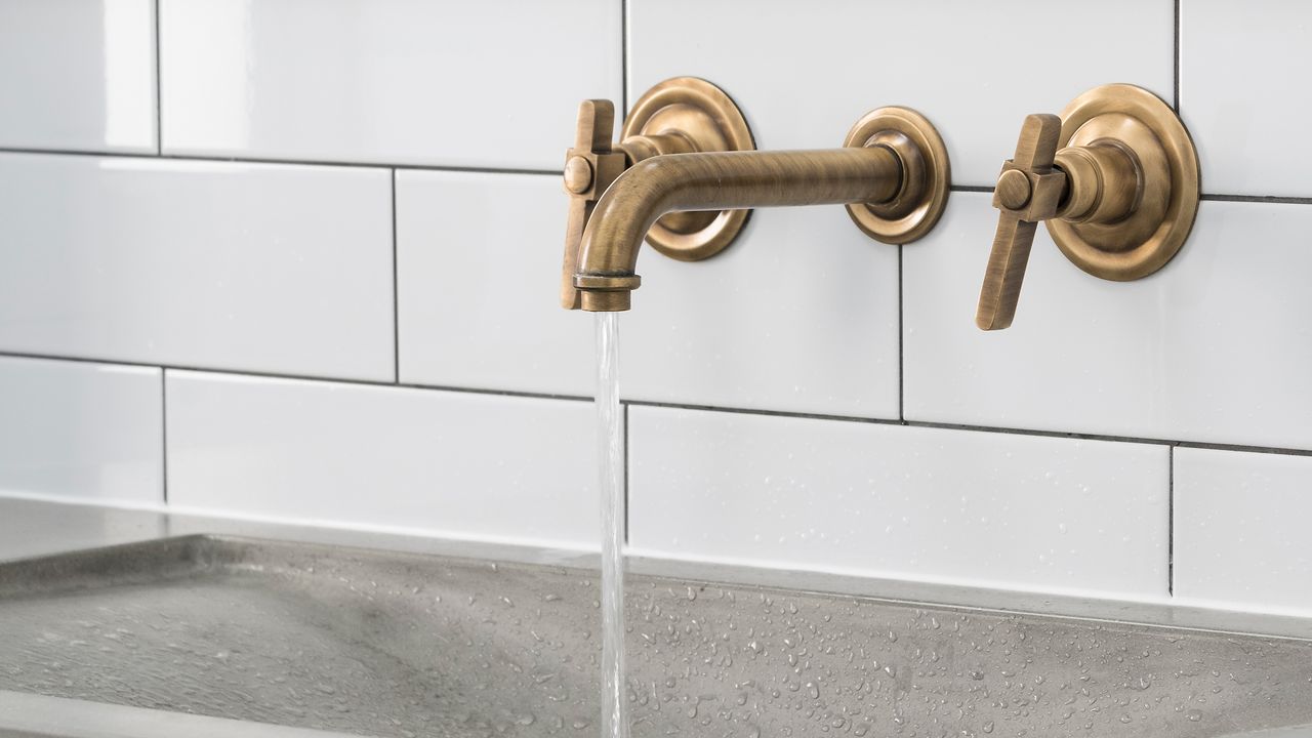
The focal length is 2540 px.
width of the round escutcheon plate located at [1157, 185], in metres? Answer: 0.06 metres
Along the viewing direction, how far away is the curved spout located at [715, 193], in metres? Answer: 0.80 metres
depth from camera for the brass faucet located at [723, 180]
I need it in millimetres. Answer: 797 millimetres
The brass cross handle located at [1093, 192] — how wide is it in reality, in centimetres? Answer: 7 centimetres
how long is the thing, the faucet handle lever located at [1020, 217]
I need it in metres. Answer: 0.07 metres
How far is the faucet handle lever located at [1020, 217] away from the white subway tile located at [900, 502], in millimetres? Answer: 145 millimetres
